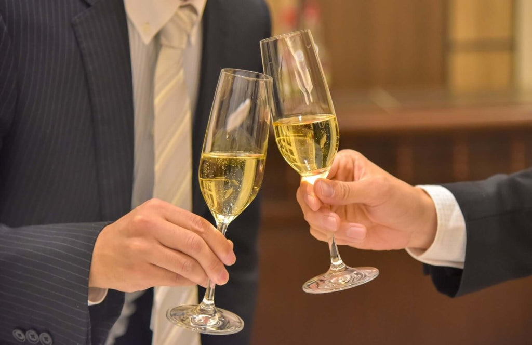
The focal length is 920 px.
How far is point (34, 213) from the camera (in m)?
0.884
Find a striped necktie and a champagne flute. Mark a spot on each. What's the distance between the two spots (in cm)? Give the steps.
Striped necktie: at (174, 114), depth ≈ 92.5 cm
Champagne flute: at (230, 175), depth ≈ 74.5 cm
Offset across the image ≈ 8.7 cm
Depth offset = 92.5 - 74.5 = 18.0 cm
Total distance = sqrt(offset across the image^2 + depth offset^2) = sqrt(8.7^2 + 18.0^2) = 20.0 cm
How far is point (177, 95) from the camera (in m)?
0.927
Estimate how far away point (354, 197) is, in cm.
83.7
